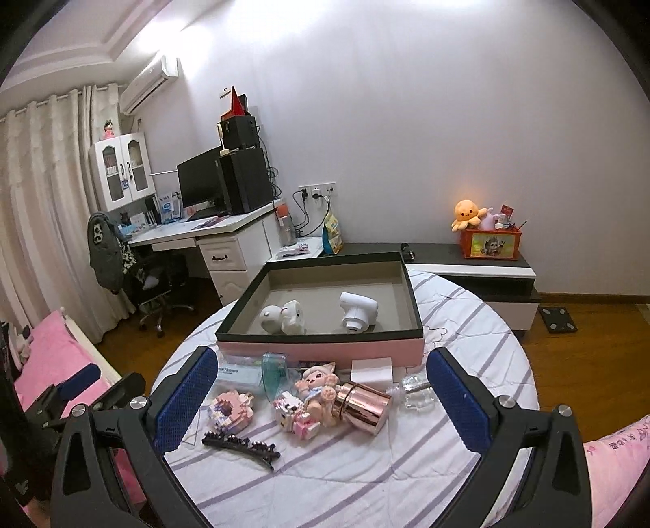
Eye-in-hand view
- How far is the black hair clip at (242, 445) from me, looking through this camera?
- That's 22.0 cm.
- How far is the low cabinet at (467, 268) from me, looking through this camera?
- That's 105.0 cm.
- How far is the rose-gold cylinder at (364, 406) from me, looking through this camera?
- That's 21.8 cm.
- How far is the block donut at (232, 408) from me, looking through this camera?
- That's 25.2 cm.
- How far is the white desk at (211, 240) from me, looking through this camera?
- That's 126.0 cm.
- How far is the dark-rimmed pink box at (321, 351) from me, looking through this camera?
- That's 30.7 cm.
